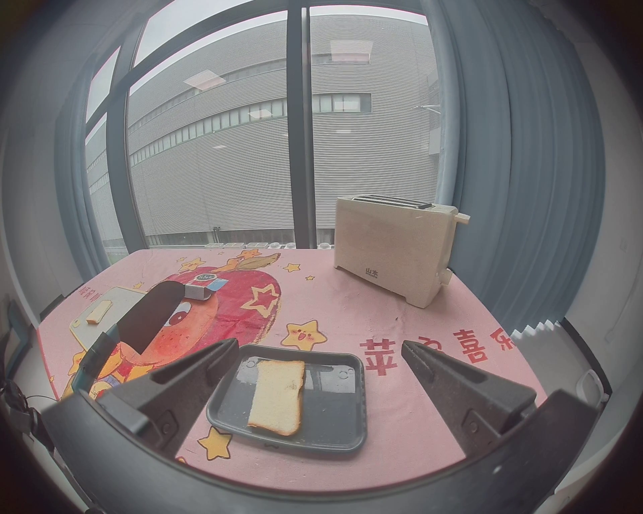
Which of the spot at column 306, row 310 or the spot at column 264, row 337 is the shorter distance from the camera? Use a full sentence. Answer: Depth-wise, of the spot at column 306, row 310 and the spot at column 264, row 337, the nearer is the spot at column 264, row 337.
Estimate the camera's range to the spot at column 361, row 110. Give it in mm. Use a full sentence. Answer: Measured from the camera, the spot at column 361, row 110 is 587 mm away.
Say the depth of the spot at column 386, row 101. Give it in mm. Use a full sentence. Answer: Measured from the camera, the spot at column 386, row 101 is 553 mm away.
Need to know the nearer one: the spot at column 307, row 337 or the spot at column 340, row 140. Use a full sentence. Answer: Of the spot at column 307, row 337 and the spot at column 340, row 140, the one in front from the camera's view is the spot at column 307, row 337.
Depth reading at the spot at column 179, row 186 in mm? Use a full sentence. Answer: Relative to the camera, the spot at column 179, row 186 sits at a depth of 882 mm.
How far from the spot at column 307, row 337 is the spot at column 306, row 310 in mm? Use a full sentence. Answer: As the crow flies, the spot at column 306, row 310 to the spot at column 307, row 337 is 58 mm.
